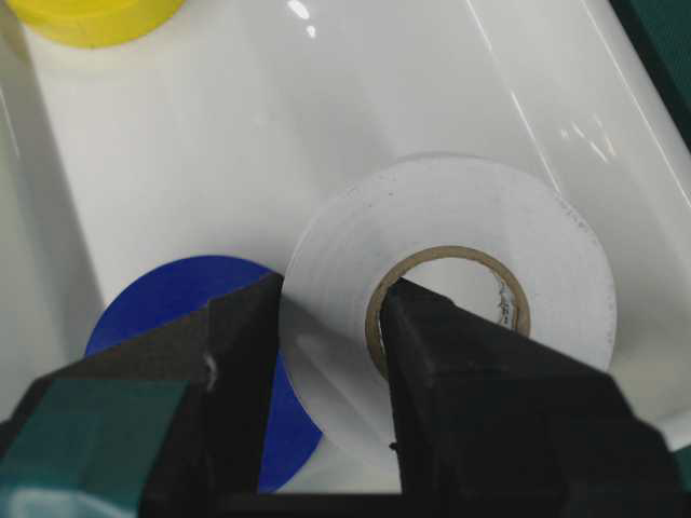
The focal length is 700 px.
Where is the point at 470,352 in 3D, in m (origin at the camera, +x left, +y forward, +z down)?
(-0.018, 0.100, 0.012)

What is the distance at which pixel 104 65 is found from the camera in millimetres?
255

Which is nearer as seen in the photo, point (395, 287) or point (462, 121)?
point (395, 287)

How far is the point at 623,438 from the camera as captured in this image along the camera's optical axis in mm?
77

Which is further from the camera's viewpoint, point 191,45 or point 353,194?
point 191,45

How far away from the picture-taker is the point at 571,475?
75 millimetres

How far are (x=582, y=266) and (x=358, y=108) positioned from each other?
0.13 metres

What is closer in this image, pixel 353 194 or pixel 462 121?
pixel 353 194

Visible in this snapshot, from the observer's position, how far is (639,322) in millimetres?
232

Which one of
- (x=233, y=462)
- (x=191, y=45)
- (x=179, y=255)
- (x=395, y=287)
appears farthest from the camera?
(x=191, y=45)

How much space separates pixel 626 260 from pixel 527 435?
174 millimetres

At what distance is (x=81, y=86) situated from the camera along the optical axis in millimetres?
253

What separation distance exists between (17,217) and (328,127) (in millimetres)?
110

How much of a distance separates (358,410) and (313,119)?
0.430 feet

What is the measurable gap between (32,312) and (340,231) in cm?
12.6

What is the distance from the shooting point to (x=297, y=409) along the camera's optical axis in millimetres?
206

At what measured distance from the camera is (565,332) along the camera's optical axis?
0.15 metres

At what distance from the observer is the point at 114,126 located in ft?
0.82

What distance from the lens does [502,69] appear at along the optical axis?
257 millimetres

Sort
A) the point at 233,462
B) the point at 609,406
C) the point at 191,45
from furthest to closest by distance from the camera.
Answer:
the point at 191,45 → the point at 233,462 → the point at 609,406

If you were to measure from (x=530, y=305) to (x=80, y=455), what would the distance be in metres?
0.10

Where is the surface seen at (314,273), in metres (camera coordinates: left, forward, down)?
(0.006, 0.151, 0.001)

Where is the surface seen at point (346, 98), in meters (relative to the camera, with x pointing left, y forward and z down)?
(-0.002, 0.253, -0.062)
